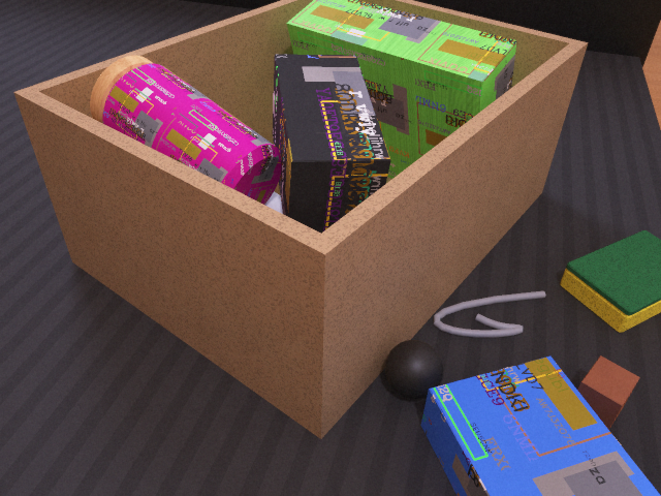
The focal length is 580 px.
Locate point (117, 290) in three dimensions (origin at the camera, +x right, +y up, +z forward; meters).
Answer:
(-0.188, -0.038, 0.511)

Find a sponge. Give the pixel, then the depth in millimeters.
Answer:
[619,280], 503 millimeters

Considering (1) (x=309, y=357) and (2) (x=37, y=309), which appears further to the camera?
(2) (x=37, y=309)

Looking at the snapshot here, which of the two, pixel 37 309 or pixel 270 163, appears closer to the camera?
pixel 270 163

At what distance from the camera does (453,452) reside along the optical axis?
1.212 ft

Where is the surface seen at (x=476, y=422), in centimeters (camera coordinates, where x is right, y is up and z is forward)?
(9.3, -11.1, 37.1)

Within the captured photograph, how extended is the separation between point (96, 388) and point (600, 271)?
0.430 meters

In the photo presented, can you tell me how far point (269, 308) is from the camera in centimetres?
36.3

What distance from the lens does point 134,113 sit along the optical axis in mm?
409

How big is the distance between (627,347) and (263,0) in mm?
920

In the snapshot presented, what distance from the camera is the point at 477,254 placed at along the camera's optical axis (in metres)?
0.541

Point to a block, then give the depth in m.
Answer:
(607, 389), 0.401 m

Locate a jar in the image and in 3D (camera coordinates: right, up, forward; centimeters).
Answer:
(185,126), at (-10.0, 8.3, 39.8)

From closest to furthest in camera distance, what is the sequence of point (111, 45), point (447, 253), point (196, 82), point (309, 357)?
1. point (309, 357)
2. point (447, 253)
3. point (196, 82)
4. point (111, 45)

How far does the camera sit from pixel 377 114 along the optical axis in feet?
1.965

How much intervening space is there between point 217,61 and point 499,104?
28.3cm

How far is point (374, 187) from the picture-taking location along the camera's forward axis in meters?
0.395

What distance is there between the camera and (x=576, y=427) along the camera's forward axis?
1.211 ft

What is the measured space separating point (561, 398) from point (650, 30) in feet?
2.676

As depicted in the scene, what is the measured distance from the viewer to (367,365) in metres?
0.421
